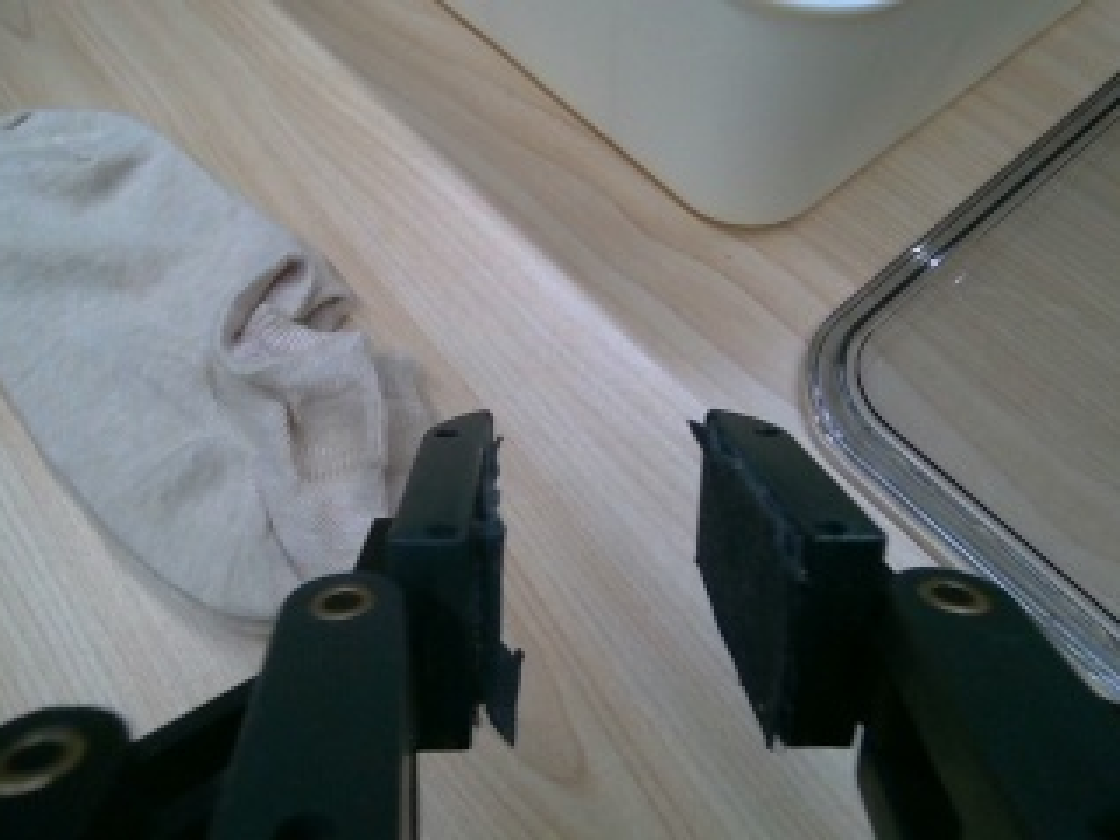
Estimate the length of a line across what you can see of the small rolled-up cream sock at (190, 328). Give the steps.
Physical span ≈ 8.6 cm
Edge pixels: (43, 449), (298, 241)
Span in pixels = sqrt((298 - 43)^2 + (449 - 241)^2) = 329 px
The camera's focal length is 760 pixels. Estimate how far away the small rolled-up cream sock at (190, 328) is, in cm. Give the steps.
Depth = focal length * physical span / span in pixels = 760 * 8.6 / 329 = 19.9 cm
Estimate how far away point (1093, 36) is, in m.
0.25
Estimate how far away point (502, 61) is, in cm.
25.0
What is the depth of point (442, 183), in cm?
22.9
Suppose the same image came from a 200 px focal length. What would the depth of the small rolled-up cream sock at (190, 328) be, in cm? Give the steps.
Depth = focal length * physical span / span in pixels = 200 * 8.6 / 329 = 5.2 cm
